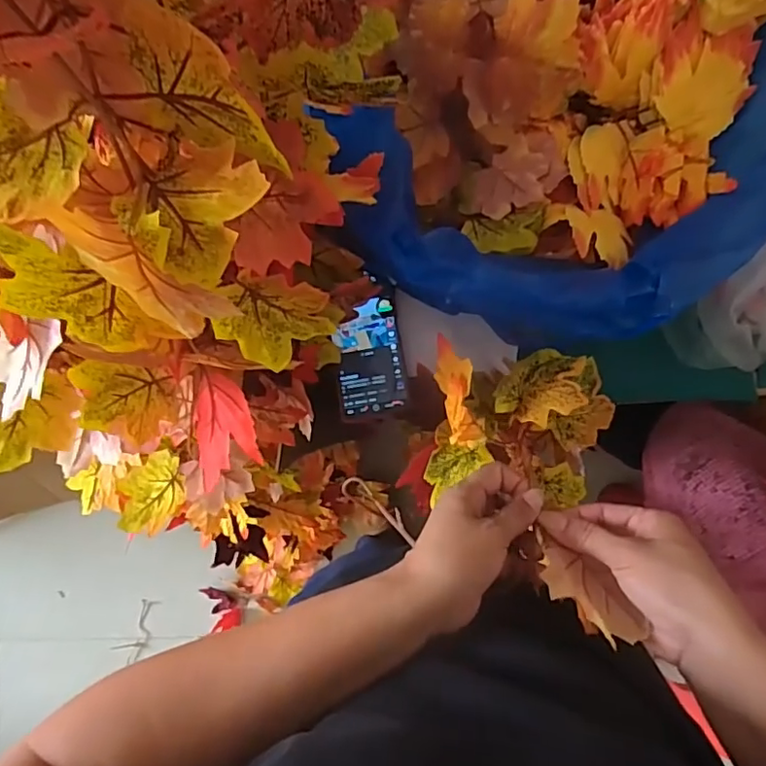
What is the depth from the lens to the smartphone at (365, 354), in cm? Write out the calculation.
Edge pixels: (363, 302), (376, 418)
Actual size across the view: about 12.9 cm
Apparent size = sqrt((376 - 363)^2 + (418 - 302)^2) = 117 px
Focal length: about 570 px
Depth = focal length * actual size / apparent size = 570 * 12.9 / 117 = 62.8 cm
